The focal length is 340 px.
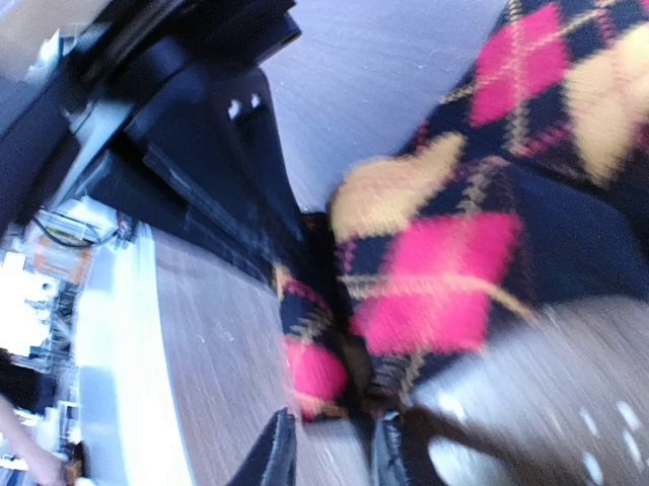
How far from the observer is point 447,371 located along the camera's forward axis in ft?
0.296

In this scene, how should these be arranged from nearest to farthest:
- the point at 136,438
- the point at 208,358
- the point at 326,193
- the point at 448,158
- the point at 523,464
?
the point at 523,464 < the point at 448,158 < the point at 326,193 < the point at 208,358 < the point at 136,438

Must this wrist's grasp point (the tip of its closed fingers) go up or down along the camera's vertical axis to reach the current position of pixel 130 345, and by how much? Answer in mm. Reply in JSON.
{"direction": "down", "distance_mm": 52}

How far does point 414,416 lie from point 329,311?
0.045 metres

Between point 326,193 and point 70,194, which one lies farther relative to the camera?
point 326,193

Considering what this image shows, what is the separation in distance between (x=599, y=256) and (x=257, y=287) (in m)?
0.144

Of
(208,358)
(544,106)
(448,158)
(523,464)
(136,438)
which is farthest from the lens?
(136,438)

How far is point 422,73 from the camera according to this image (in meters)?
0.131

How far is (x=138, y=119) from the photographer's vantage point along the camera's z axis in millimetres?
69

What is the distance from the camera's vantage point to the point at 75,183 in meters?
0.077

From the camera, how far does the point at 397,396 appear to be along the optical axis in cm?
9.9

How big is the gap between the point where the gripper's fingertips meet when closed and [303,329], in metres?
0.032

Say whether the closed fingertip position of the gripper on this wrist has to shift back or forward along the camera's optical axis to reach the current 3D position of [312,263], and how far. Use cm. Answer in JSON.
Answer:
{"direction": "forward", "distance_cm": 2.6}

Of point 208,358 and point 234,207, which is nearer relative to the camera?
point 234,207

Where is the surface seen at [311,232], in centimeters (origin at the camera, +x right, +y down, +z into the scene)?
(-0.6, -0.3, 12.7)

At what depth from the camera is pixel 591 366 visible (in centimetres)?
6.3

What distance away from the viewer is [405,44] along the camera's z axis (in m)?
0.143

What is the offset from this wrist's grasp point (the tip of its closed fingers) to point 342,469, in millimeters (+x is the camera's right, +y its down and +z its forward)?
(3, 26, 10)

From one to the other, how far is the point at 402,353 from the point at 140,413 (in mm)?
257

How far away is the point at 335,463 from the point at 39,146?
0.139 metres

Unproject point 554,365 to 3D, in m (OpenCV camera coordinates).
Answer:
(0.057, 0.031, 0.070)

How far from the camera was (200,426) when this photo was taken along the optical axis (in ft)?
0.561

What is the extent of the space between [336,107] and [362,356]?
4.72 inches

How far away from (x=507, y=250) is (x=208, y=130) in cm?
8.3

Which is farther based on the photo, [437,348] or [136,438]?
[136,438]

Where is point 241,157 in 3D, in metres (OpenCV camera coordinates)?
(-0.023, -0.022, 0.085)

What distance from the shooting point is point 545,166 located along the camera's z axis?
3.26 inches
